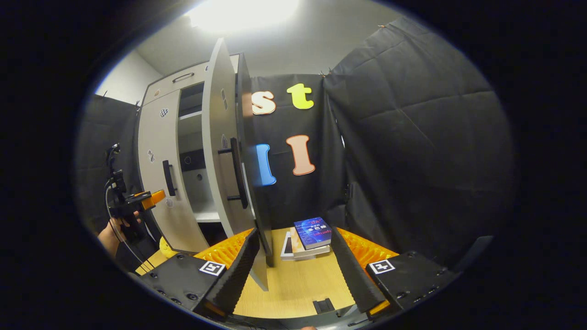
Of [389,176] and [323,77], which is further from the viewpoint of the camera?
[323,77]

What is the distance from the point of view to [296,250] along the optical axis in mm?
287

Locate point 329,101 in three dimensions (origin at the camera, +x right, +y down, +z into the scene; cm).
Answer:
(13.0, -28.0, 48.5)

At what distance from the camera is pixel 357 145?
0.408 metres

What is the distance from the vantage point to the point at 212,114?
101 mm

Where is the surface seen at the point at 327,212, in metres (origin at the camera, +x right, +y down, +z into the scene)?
(0.120, 0.188, 0.519)

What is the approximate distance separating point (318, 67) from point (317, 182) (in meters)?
0.602

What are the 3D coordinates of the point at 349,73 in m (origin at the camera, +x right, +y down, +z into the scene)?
(0.162, -0.323, 0.330)

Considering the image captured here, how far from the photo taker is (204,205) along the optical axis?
294 millimetres

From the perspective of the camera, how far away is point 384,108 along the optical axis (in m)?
0.260

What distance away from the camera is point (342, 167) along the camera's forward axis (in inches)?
19.24

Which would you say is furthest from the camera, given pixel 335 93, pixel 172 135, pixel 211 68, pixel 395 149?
pixel 335 93

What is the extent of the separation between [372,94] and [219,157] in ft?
1.165

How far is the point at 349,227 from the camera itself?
0.471 m

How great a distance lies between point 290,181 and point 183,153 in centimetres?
35.0

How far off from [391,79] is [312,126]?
1.083 ft

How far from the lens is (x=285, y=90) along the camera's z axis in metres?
0.491

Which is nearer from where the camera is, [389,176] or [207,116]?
[207,116]

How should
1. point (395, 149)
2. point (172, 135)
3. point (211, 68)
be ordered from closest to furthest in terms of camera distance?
point (211, 68) → point (172, 135) → point (395, 149)

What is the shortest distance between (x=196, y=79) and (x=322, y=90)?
1.527 ft

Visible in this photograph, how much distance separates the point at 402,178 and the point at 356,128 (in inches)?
8.03

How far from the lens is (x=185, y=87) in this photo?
0.579 feet

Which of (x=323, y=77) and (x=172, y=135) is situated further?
(x=323, y=77)
